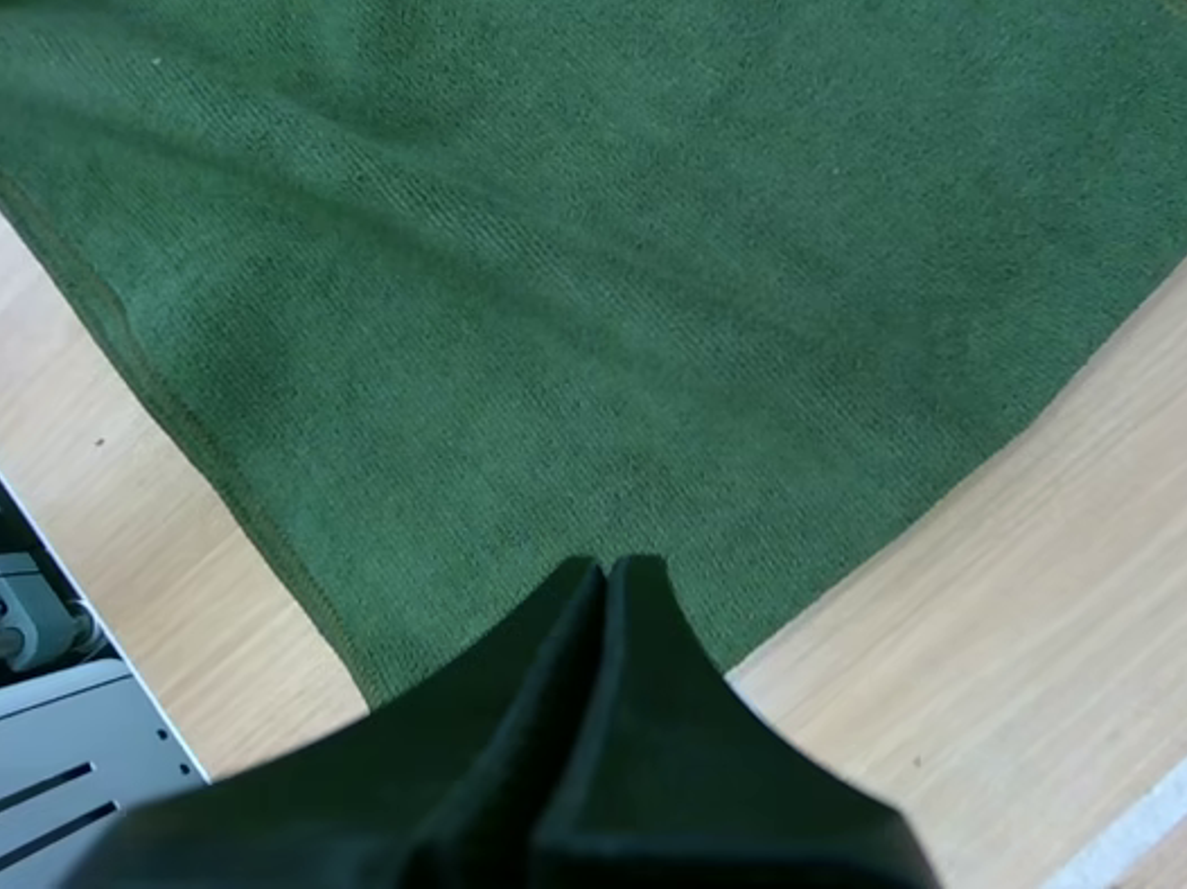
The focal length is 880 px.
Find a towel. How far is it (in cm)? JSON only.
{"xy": [617, 190], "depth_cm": 28.7}
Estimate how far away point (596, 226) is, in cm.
28.7
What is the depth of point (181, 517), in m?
0.288
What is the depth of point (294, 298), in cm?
29.1
